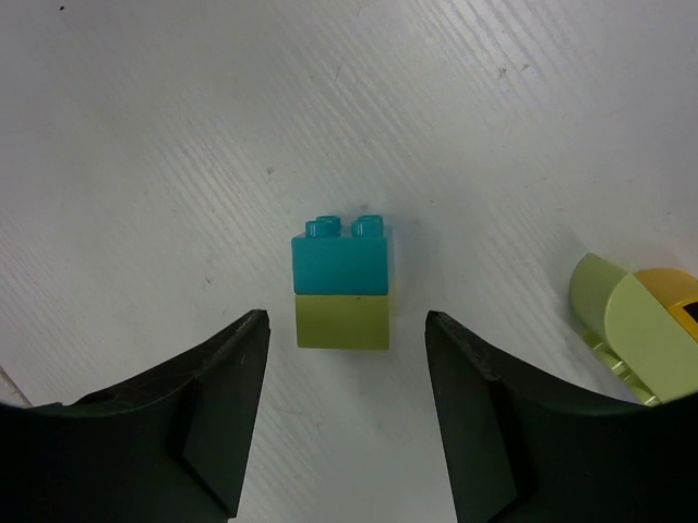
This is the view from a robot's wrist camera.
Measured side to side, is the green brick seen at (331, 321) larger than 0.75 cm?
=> Yes
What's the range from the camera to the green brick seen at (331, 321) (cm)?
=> It's about 14.3 cm away.
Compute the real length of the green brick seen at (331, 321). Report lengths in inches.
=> close to 1.2 in
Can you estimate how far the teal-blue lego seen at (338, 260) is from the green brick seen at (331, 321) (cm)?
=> My estimate is 2.1 cm.
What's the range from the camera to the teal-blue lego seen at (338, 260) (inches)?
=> About 5.5 in.
